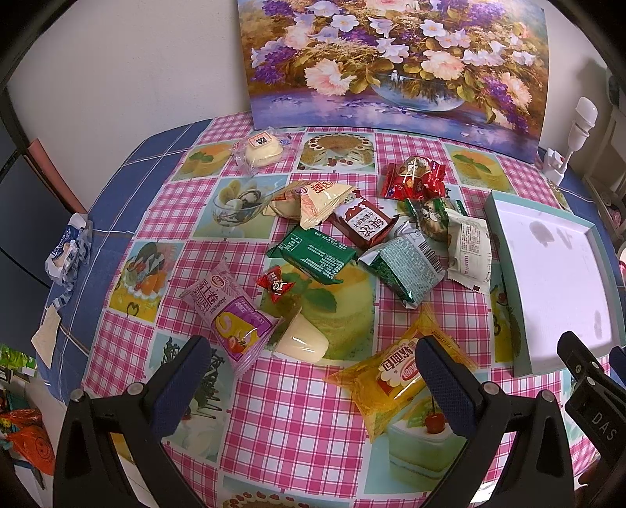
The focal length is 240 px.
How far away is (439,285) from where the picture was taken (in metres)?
0.225

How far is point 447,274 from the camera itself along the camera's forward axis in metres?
0.227

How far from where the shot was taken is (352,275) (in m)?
0.242

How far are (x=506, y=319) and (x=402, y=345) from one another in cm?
14.6

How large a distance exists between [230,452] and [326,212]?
247mm

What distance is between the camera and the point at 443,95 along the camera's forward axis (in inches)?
11.41

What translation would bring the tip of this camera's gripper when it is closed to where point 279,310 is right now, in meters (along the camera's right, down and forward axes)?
(-0.031, 0.007, 0.103)

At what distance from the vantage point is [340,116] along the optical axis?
0.371 m

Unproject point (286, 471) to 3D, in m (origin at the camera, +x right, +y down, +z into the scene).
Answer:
(-0.022, 0.176, 0.151)

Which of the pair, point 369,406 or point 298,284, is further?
point 298,284

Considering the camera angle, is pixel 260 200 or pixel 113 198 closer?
pixel 260 200

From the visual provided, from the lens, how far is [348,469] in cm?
14.8

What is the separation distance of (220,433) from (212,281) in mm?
149

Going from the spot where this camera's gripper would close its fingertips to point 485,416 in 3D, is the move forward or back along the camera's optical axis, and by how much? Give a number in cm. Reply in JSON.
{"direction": "back", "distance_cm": 8.2}

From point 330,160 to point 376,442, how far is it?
359mm

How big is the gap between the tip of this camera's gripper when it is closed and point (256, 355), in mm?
93

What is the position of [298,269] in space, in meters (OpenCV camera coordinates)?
(-0.014, 0.001, 0.251)

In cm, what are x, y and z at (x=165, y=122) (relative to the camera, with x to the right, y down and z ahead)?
(-43.0, -42.8, 51.0)

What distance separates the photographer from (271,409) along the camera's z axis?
18.7cm

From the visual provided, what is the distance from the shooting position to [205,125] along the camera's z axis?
483 millimetres

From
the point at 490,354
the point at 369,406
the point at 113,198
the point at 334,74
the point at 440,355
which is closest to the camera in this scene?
the point at 440,355

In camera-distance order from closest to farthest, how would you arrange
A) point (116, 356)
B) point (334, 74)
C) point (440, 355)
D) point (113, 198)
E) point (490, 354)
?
1. point (440, 355)
2. point (490, 354)
3. point (116, 356)
4. point (334, 74)
5. point (113, 198)

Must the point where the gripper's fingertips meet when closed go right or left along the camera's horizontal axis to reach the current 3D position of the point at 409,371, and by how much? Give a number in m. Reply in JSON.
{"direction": "right", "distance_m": 0.068}

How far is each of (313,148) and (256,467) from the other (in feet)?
1.407

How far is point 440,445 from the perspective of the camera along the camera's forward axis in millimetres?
146

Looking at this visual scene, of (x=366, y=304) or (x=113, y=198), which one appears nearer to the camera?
(x=366, y=304)

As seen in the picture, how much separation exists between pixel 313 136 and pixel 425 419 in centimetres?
43.1
